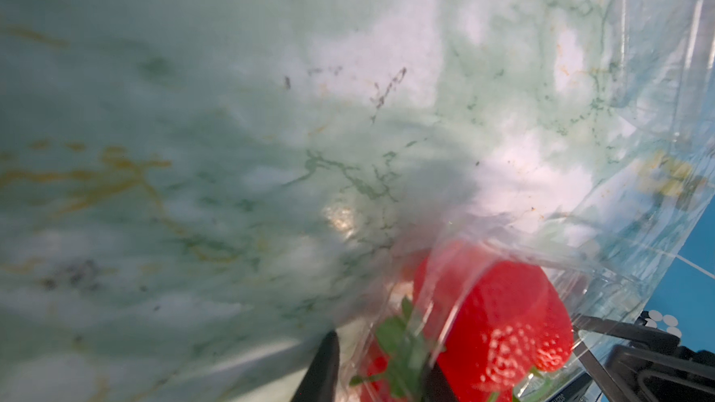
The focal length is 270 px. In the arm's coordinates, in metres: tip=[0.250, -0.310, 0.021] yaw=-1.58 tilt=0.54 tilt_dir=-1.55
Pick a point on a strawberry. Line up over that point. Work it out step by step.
Strawberry: at (556, 338)
Where the gripper would land: (368, 347)
Gap right in the picture ≈ 0.070 m
Gap up in the picture ≈ -0.009 m (as if seen from straight overhead; perspective puts the point's pixel above the landing spot)
Picture right, in the arm's axes = (cos(yaw), sin(yaw)) = (cos(-1.58), sin(-1.58)) = (-0.009, -1.000)
Picture up, in the arm's axes = (-sin(yaw), cos(yaw)) = (1.000, -0.009)
Move = gap right * picture right + gap up * picture up = 0.070 * (-0.009, -1.000) + (-0.009) * (1.000, -0.009) = (-0.010, -0.070) m
Target = tip + move = (0.250, -0.310) + (-0.010, -0.070) = (0.240, -0.380) m
Length of the move = sqrt((-0.010)^2 + (-0.070)^2) = 0.071 m
Lined up already (within 0.02 m)? 0.071 >= 0.02, so no
